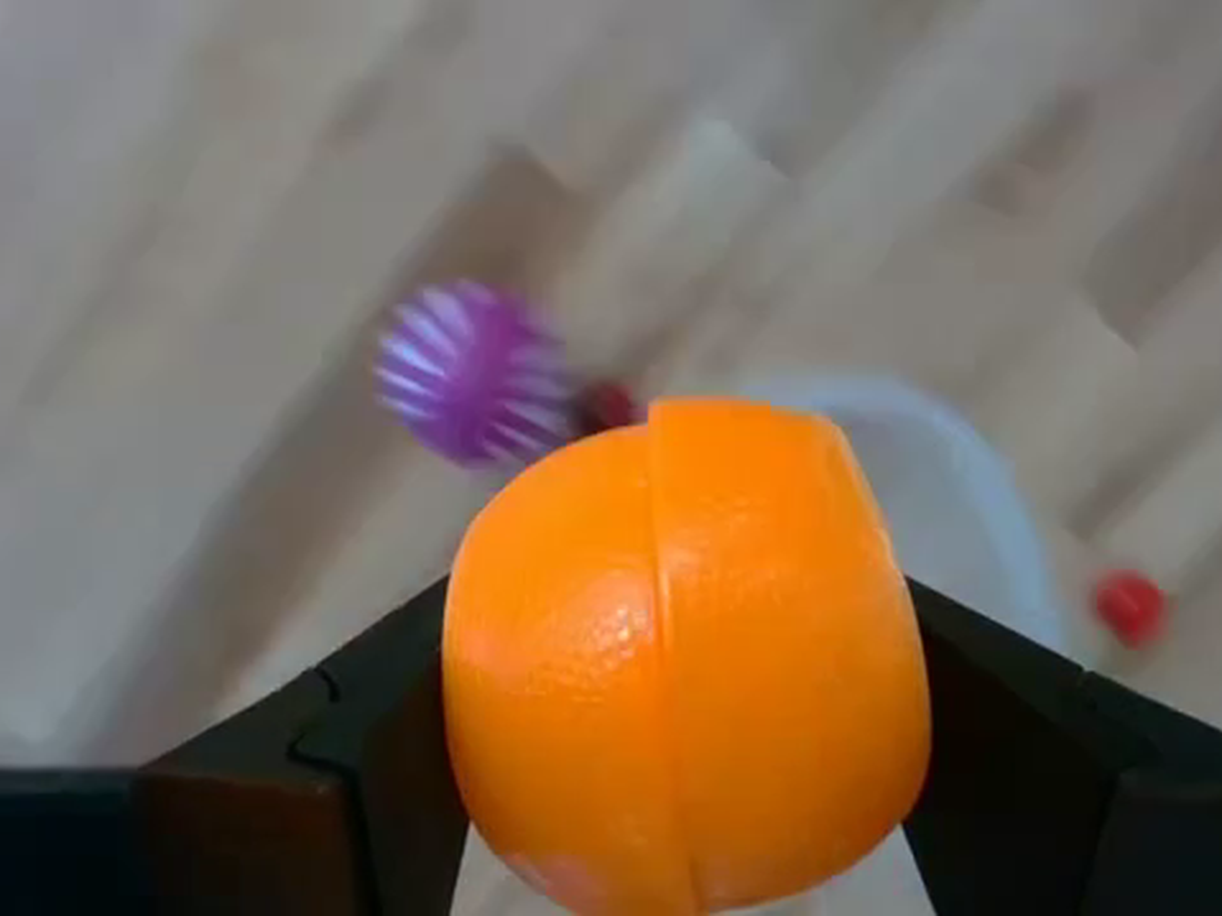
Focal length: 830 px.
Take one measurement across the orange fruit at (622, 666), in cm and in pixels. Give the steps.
True span ≈ 4.4 cm
Opposite edges: (446, 696), (911, 618)
Span in pixels = sqrt((911 - 446)^2 + (696 - 618)^2) = 471 px
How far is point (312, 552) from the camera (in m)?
0.292
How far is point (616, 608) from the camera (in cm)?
7.1
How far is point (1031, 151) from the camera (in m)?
0.276
